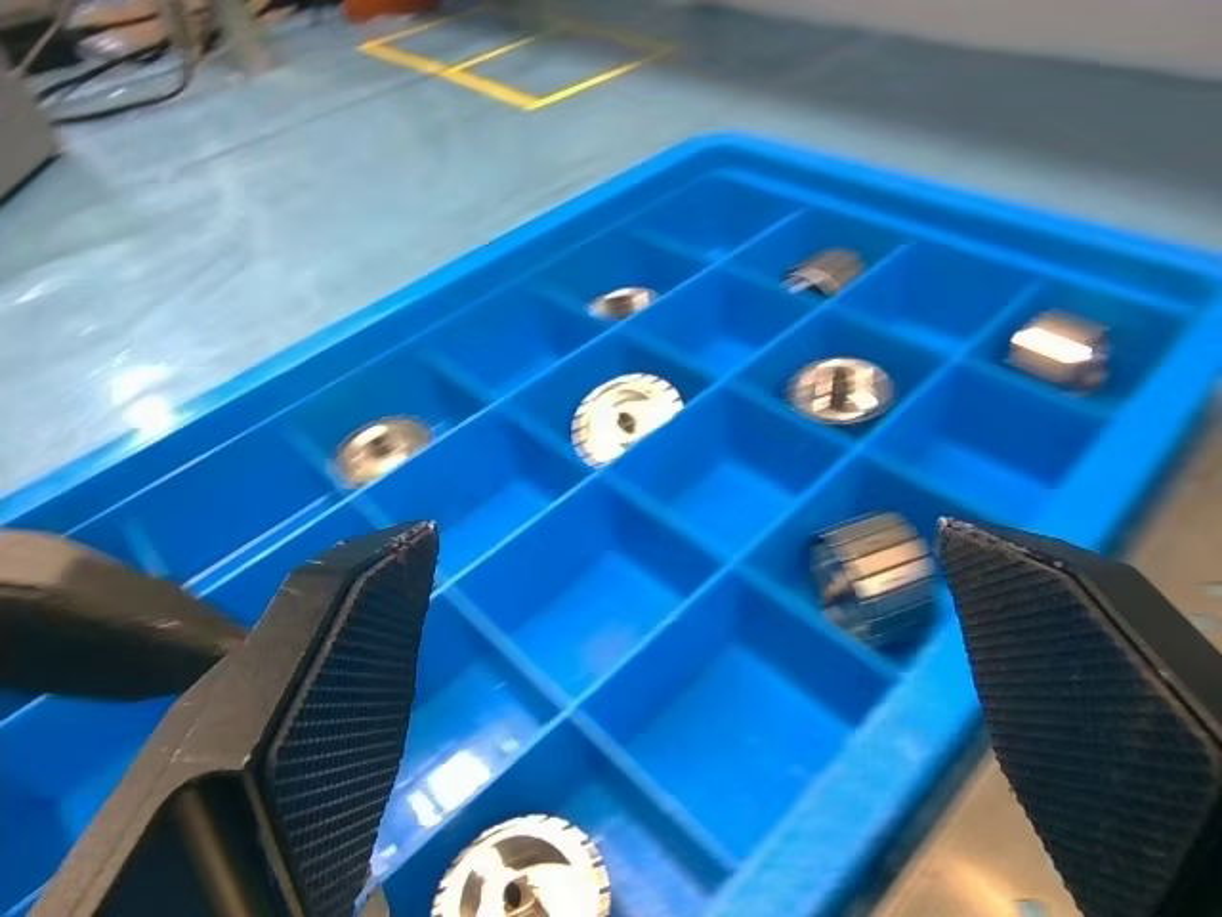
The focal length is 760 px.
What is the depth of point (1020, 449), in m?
0.231
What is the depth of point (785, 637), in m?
0.192
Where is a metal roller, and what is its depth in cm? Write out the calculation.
Location: (871, 564)
Edge pixels: (857, 519), (897, 641)
Size in the image = sqrt((897 - 857)**2 + (641 - 519)**2) = 128 px
Physical size ~ 3.4 cm
Depth = focal length * physical size / size in the image = 760 * 3.4 / 128 = 20.2 cm
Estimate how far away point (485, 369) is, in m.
0.303
